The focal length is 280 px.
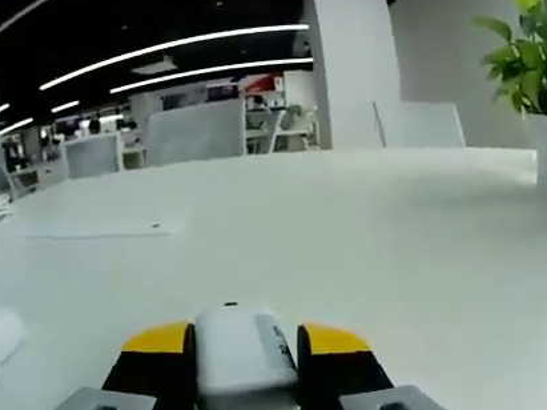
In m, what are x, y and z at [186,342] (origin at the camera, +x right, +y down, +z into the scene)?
(-0.031, 0.051, 0.091)

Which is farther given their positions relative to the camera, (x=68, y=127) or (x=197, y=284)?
(x=68, y=127)

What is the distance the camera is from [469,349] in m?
0.11

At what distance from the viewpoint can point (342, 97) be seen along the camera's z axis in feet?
8.12

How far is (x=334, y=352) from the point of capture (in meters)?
0.09

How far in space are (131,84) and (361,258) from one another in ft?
16.68

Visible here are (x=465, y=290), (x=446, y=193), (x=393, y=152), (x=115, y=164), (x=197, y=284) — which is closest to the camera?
(x=465, y=290)

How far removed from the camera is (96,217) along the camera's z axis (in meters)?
0.37

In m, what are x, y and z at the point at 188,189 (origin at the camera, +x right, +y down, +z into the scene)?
(-0.154, -0.028, 0.494)

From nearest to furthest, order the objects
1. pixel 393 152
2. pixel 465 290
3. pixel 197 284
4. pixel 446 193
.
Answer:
pixel 465 290
pixel 197 284
pixel 446 193
pixel 393 152

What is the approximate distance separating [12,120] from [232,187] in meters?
5.79

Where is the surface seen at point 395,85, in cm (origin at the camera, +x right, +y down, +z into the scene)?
(121.5, -114.8, 238.8)

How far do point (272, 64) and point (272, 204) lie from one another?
14.529 feet

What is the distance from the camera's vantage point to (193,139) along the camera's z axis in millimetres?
1078

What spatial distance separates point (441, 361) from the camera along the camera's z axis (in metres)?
0.11

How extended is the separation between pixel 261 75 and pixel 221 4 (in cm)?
148.3

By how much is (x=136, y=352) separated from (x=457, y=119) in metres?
1.35

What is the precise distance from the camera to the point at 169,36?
346.6 centimetres

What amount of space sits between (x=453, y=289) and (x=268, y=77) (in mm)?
4543

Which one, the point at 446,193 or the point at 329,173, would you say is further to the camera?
the point at 329,173

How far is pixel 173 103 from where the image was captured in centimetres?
426.3

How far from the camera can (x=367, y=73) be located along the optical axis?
7.817 ft

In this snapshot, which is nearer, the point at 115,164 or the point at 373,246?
the point at 373,246
